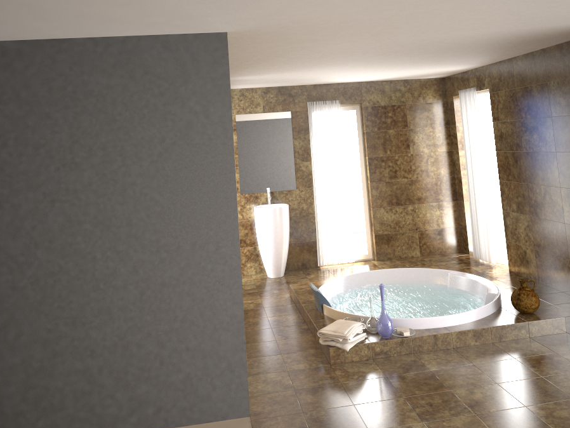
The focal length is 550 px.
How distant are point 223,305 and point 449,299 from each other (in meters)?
2.80

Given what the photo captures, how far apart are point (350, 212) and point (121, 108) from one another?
7324 mm

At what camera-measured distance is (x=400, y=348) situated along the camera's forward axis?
4673 millimetres

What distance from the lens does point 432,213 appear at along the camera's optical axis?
7989 millimetres

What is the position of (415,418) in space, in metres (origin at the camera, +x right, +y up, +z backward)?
(0.79, -1.20, -3.72)

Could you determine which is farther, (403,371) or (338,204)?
(338,204)

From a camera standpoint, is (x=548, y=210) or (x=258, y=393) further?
(x=548, y=210)

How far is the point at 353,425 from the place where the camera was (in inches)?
145

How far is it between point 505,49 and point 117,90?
389cm

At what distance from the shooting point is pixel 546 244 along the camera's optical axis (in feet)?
19.9

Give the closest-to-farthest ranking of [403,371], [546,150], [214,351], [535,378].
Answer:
[214,351]
[535,378]
[403,371]
[546,150]

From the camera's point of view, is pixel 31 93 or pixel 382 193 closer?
pixel 31 93

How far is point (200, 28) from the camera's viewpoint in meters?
3.41

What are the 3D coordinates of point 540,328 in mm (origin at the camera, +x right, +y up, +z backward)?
(2094, -905, -4837)

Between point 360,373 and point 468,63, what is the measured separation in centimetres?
381

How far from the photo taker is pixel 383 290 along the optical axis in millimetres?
4671

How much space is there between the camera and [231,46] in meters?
4.15

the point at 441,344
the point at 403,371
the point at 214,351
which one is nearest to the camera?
the point at 214,351

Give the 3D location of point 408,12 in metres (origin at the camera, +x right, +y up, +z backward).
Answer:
(0.80, 1.28, -3.35)

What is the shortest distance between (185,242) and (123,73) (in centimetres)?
118

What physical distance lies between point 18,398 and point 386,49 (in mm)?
3796

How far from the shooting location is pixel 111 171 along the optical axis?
3.59 meters

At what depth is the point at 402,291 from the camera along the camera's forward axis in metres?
6.11
